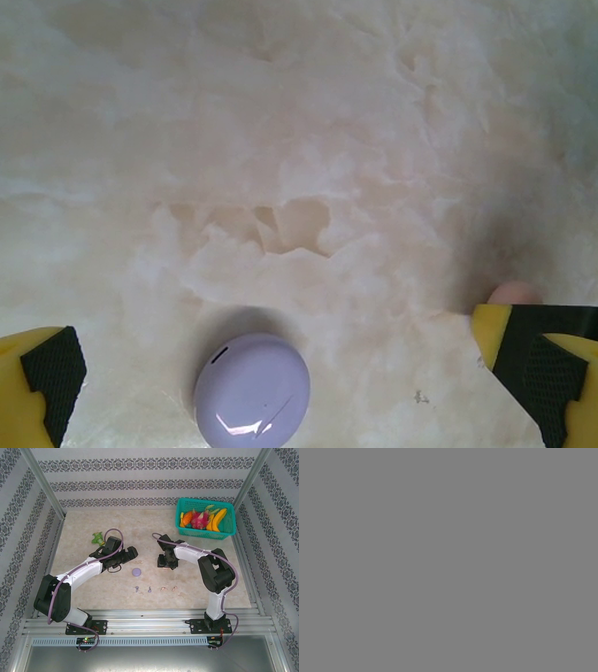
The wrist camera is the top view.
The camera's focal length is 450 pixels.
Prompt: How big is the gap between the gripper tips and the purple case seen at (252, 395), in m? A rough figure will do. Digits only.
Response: 0.10

